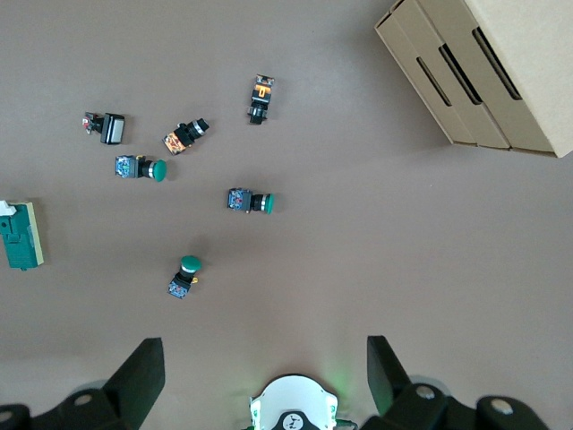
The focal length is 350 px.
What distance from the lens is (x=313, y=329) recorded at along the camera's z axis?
70.6cm

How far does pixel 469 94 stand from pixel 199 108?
415 mm

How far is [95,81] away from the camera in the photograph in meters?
0.58

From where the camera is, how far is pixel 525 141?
405 mm

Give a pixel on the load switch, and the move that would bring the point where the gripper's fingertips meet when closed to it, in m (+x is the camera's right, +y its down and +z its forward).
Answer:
(20, 235), offset (-0.466, -0.026, 0.446)

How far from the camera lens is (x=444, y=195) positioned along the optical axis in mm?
636

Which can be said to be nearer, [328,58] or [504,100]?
[504,100]

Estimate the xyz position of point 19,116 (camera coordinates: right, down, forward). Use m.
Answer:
(-0.463, -0.173, 0.590)

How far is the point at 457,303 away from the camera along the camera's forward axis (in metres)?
0.69

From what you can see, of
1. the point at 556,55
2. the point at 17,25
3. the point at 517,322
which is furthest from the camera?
the point at 517,322

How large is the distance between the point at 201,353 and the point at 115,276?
0.23 metres

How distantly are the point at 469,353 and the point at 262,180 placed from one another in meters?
0.56

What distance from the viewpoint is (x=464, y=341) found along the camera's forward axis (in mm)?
718

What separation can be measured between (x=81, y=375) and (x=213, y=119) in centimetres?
60.7

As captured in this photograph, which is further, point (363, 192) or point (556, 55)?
point (363, 192)

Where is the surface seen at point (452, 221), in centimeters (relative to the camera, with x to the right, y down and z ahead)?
(30.9, 1.0, 65.0)

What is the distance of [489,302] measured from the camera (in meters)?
0.69

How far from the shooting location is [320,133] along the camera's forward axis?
605mm
